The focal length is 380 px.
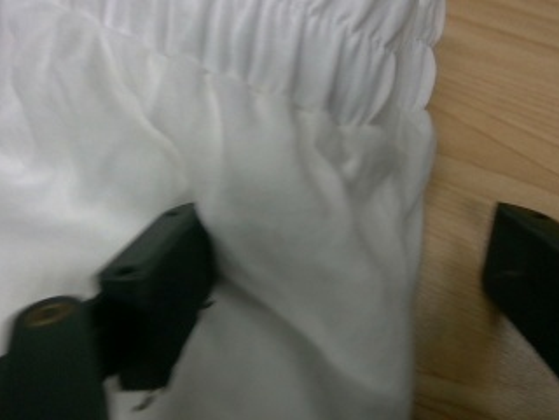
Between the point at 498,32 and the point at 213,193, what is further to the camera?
the point at 498,32

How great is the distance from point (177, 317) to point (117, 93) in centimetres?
7.9

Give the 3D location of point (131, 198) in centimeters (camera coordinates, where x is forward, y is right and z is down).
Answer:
(10.8, -4.1, -0.3)

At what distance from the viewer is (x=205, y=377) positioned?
0.273ft

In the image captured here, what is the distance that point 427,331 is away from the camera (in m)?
0.09

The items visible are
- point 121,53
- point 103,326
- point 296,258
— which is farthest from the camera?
point 121,53

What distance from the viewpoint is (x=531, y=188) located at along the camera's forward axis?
10.7cm

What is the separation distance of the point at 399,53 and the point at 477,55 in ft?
0.13

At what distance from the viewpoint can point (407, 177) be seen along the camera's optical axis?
0.10 m

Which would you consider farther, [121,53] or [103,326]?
[121,53]

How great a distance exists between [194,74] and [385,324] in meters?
0.09

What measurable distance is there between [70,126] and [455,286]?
12.0 centimetres

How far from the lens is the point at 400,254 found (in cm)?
8.8

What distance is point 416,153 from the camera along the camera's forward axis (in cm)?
9.9

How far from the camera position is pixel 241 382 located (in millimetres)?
82

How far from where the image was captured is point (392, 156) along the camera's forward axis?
0.10m

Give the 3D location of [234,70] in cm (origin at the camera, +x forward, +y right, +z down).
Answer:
(11.5, -1.3, -4.2)
